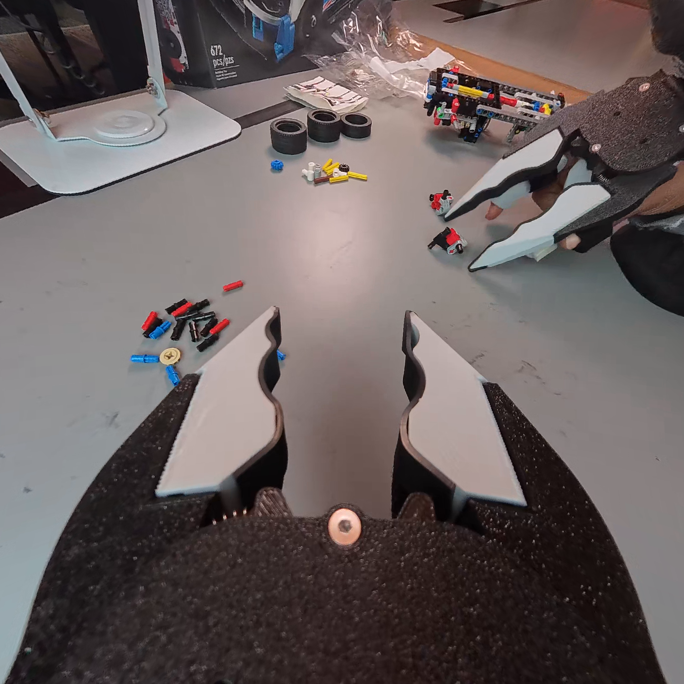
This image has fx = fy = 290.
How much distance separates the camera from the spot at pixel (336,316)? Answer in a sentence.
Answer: The depth of the spot at pixel (336,316) is 229mm.
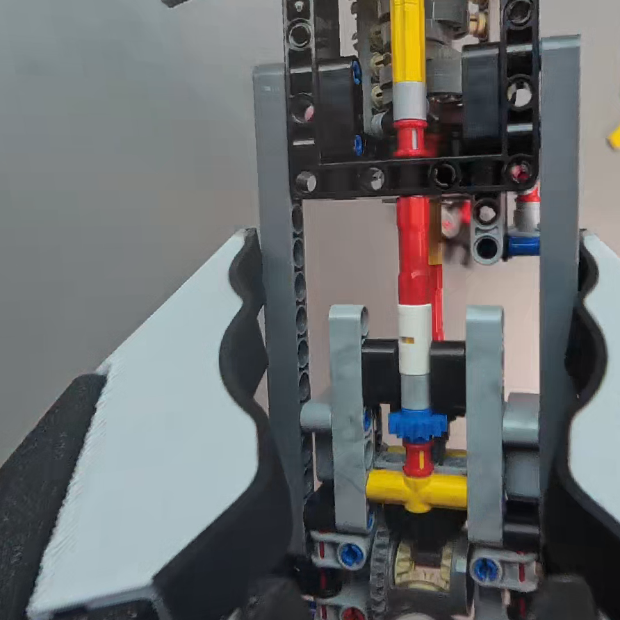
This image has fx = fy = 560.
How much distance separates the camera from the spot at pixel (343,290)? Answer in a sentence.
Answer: The depth of the spot at pixel (343,290) is 223mm.
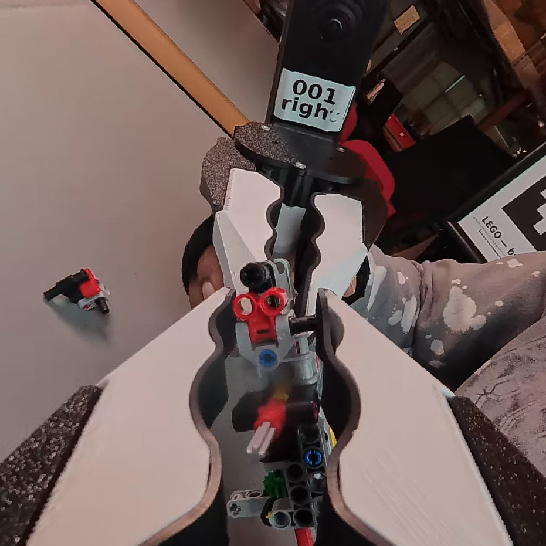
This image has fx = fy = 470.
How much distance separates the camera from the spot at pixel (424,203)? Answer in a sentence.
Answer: The depth of the spot at pixel (424,203) is 1229mm.
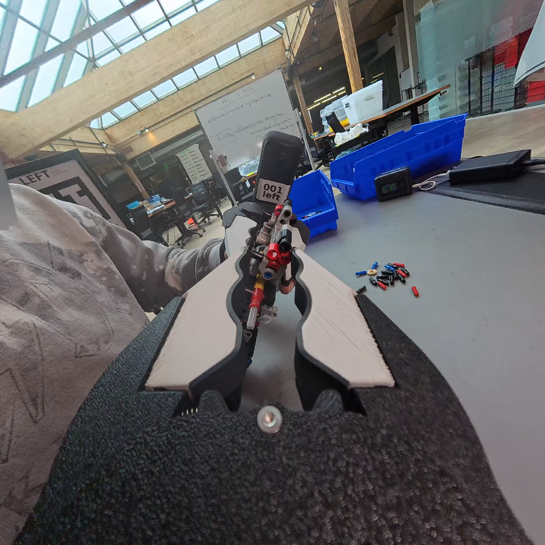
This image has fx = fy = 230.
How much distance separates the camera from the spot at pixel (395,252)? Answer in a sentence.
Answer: The depth of the spot at pixel (395,252) is 360mm.
